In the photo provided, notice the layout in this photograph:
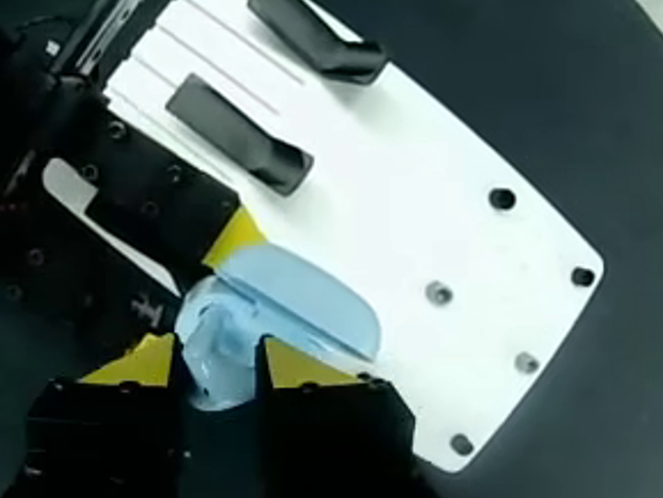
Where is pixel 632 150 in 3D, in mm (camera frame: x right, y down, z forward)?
(211, -54, 284)

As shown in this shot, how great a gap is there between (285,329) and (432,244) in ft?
0.480

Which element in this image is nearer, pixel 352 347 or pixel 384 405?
pixel 384 405

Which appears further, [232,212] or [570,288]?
[570,288]

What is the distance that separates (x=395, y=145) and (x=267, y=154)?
2.81 inches

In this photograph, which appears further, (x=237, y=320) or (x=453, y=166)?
(x=453, y=166)

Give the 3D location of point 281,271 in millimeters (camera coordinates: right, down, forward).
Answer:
(-12, 6, 118)

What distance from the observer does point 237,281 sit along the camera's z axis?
0.384 ft

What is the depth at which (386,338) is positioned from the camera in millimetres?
255

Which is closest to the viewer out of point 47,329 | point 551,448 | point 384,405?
point 384,405

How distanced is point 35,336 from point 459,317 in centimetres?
23.2

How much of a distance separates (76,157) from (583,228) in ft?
0.933

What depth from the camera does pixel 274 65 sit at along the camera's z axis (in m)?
0.224

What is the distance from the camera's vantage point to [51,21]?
0.203m

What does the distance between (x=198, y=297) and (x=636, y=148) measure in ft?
1.006

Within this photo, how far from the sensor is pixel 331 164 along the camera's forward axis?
236 mm

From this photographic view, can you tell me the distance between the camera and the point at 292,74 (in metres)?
0.227

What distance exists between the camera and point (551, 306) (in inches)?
10.80

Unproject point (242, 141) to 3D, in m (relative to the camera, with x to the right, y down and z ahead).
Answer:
(-0.039, -0.047, 0.204)

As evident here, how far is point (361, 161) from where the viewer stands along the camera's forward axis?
23.9 cm

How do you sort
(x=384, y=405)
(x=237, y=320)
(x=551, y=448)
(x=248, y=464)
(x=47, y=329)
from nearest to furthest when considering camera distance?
(x=384, y=405), (x=237, y=320), (x=47, y=329), (x=248, y=464), (x=551, y=448)

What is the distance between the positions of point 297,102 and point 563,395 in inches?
10.20

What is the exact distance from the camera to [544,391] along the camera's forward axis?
29.2cm
